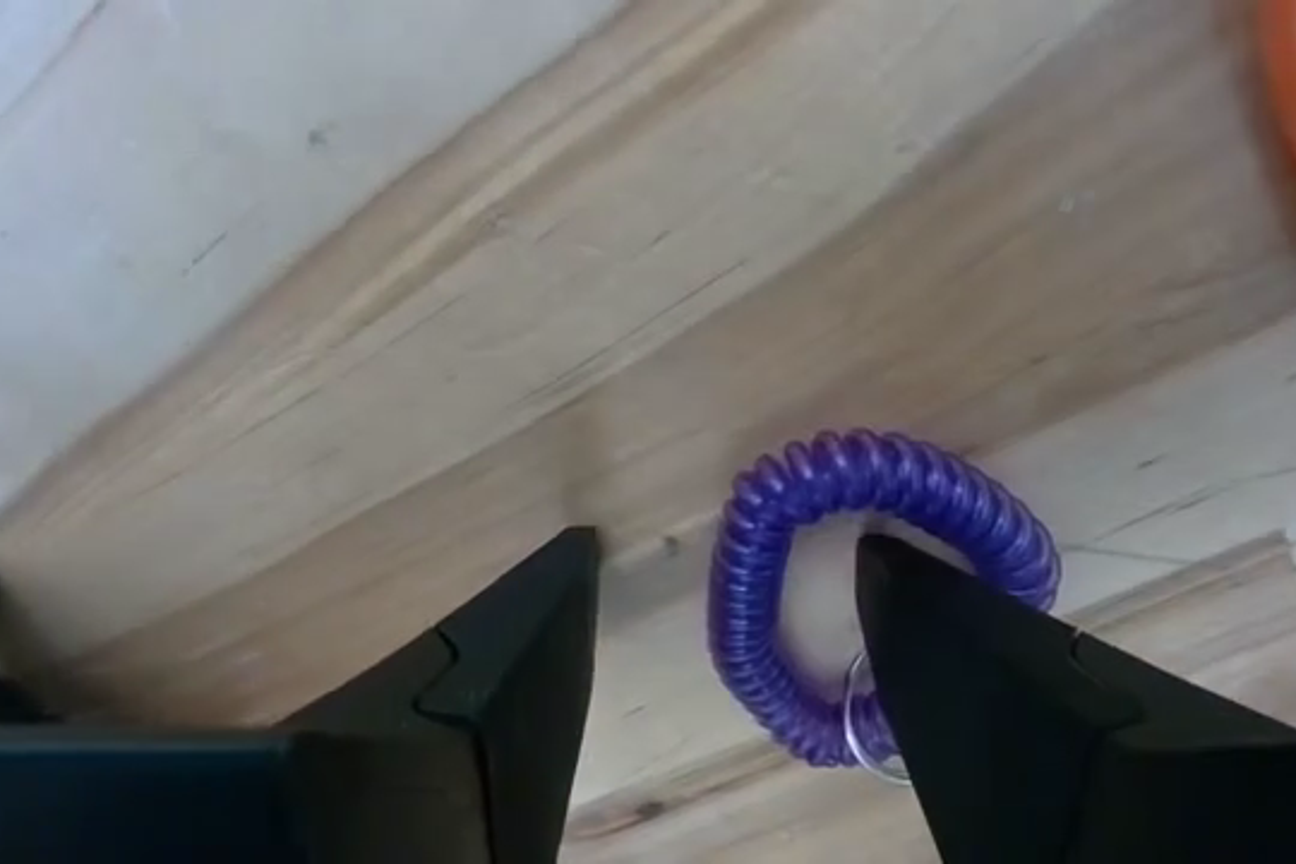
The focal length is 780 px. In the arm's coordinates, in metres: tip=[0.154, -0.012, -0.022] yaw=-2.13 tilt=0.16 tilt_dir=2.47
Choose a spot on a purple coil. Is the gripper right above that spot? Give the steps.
Purple coil: pixel (889, 476)
Going straight down, the gripper lands at: (729, 573)
Error right in the image: about 0.015 m
Error up in the image: about 0.025 m
Image right, in the arm's axes = (cos(yaw), sin(yaw)) = (cos(-2.13), sin(-2.13)) = (-0.531, -0.848)
Image up, in the arm's axes = (-sin(yaw), cos(yaw)) = (0.848, -0.531)
Move = error right * image right + error up * image up = 0.015 * (-0.531, -0.848) + 0.025 * (0.848, -0.531) = (0.013, -0.026) m
New position = tip + move = (0.154, -0.012) + (0.013, -0.026) = (0.167, -0.038) m
Distance to move = sqrt(0.013^2 + (-0.026)^2) = 0.029 m
Lined up (within 0.02 m)? 0.029 >= 0.02, so no
